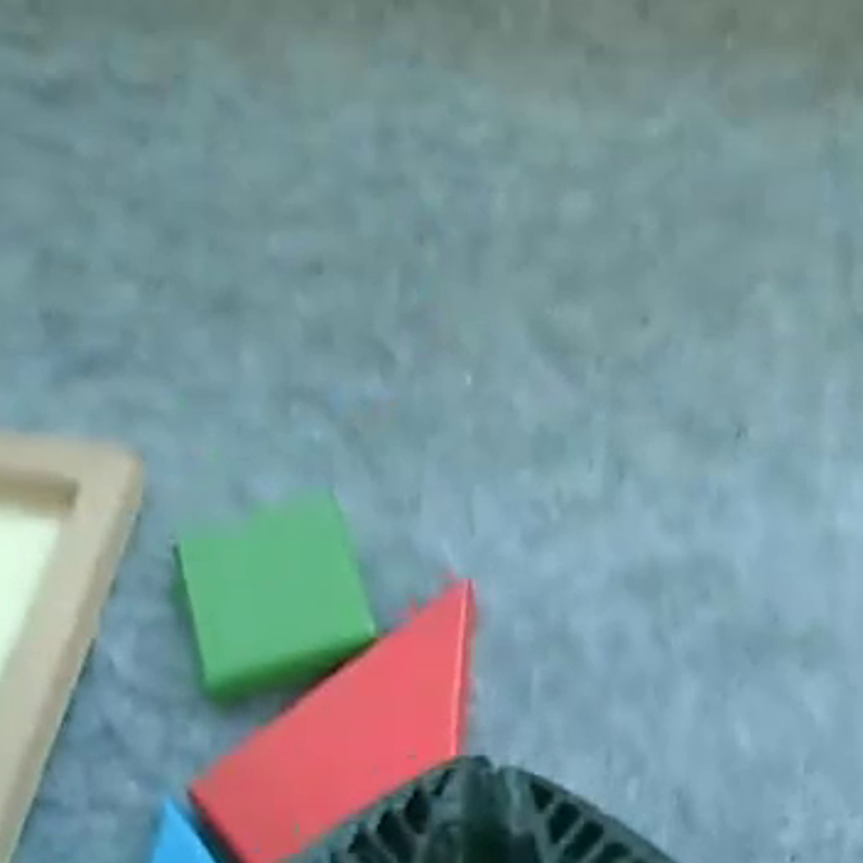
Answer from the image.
will need to grip the green square, how wide is it
(Unit: metres) Number only.
0.034
If I'm looking through this camera, how far away is the green square in metres? Number only.
0.222
